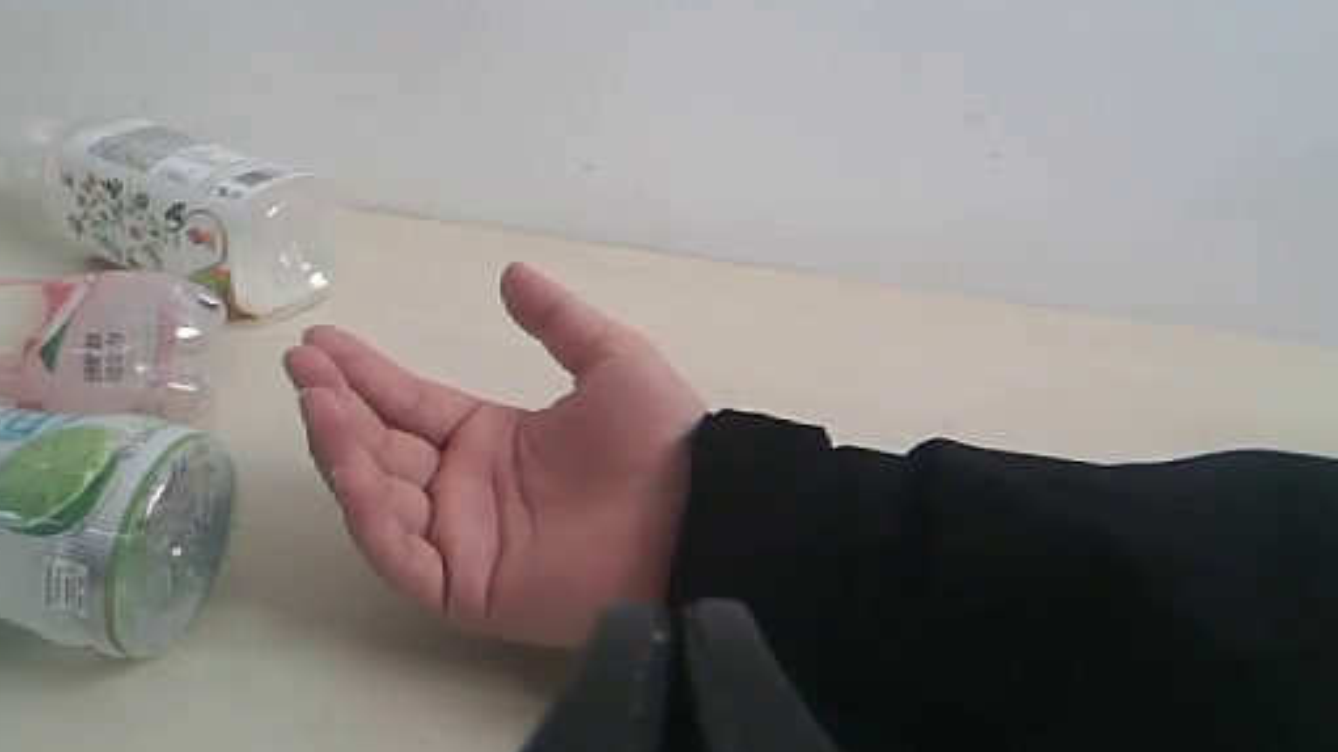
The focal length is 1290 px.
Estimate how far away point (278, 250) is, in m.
0.59
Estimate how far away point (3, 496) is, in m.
0.34
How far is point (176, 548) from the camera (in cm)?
36.6
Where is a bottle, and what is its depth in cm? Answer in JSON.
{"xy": [85, 530], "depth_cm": 32.8}
